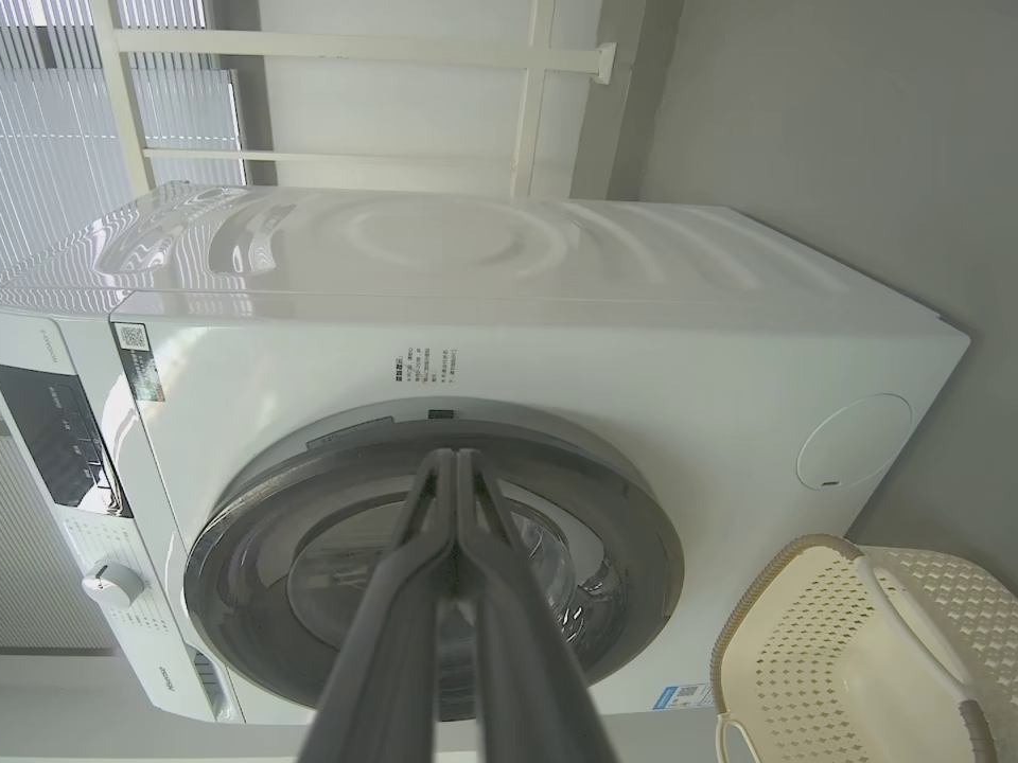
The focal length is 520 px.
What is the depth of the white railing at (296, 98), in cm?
97.2
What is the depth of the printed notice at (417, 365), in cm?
39.4
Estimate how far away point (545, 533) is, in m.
0.455
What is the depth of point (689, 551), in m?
0.513
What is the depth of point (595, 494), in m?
0.399
